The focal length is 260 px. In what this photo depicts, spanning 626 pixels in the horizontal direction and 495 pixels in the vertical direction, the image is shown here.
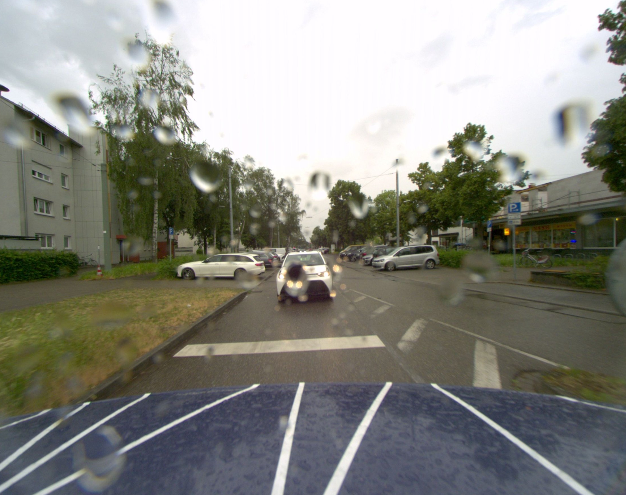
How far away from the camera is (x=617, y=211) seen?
1788cm

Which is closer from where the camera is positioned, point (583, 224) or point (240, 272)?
point (240, 272)

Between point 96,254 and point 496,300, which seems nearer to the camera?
point 496,300

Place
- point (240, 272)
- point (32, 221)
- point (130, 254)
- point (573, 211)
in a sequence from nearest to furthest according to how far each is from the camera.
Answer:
point (240, 272) < point (32, 221) < point (573, 211) < point (130, 254)

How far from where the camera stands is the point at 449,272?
16.0m

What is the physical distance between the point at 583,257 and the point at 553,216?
3.60 m

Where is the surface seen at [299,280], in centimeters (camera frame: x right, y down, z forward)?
(-40, 96, 734)

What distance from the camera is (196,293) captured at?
9.94 meters

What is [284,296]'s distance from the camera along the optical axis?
7256 millimetres

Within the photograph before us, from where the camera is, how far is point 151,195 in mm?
18017

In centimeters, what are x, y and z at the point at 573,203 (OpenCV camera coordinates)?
(1967, -333, 2047)

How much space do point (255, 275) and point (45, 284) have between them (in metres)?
10.4

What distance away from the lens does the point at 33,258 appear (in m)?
13.0

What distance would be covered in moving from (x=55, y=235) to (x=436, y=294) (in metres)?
27.5

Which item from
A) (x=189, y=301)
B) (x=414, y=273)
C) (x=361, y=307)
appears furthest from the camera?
(x=414, y=273)

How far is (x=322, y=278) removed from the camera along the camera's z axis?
25.5ft

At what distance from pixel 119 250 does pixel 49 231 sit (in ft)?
21.5

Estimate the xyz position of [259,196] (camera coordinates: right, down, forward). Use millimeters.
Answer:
(-9584, -9107, 46029)

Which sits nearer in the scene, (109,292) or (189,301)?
(189,301)

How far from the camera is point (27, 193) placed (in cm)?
1742

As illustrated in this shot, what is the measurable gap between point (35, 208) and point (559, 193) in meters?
40.3

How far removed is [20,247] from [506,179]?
31.2m

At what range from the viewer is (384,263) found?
56.3 ft
